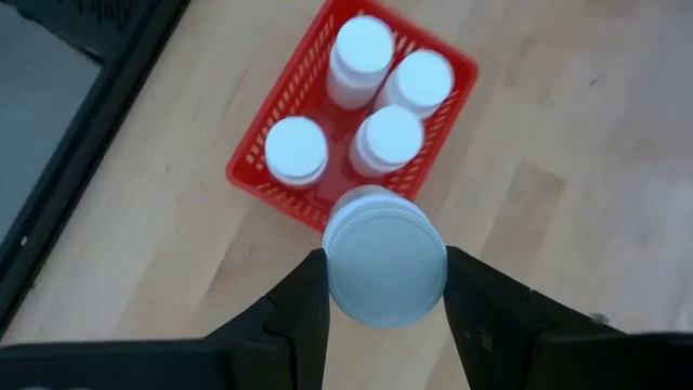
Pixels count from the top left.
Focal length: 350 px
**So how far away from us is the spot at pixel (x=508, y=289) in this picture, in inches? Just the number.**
3.0

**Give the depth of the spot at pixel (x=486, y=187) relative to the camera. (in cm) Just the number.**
29.7

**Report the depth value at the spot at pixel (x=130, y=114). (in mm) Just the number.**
264

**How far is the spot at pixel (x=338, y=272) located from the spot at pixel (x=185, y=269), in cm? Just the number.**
20.8

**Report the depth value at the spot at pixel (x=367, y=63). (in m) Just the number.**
0.215

